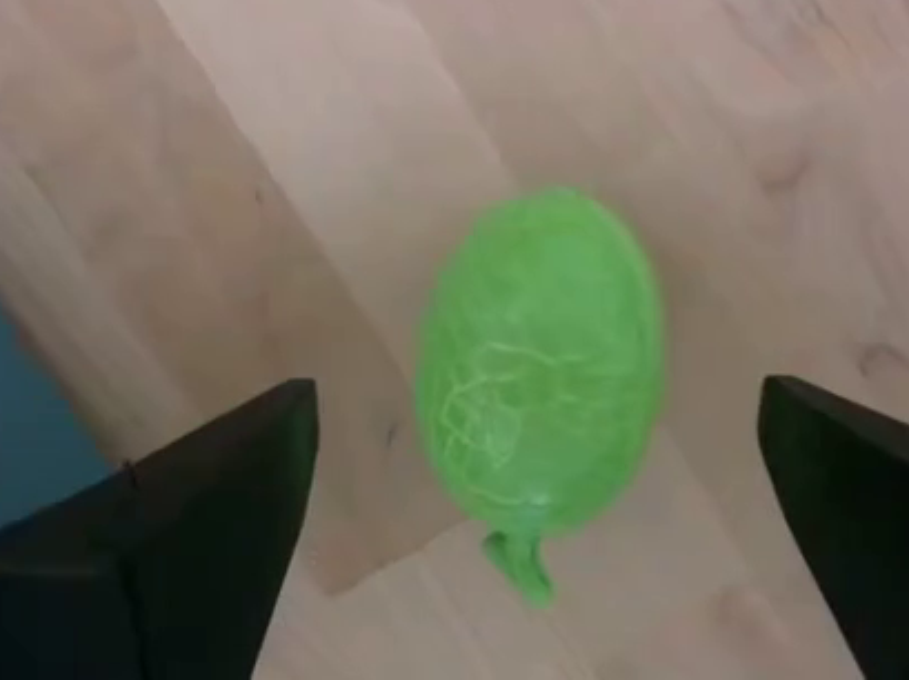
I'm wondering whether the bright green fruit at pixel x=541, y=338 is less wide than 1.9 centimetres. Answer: nope
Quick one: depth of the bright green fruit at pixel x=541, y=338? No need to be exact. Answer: about 13 centimetres
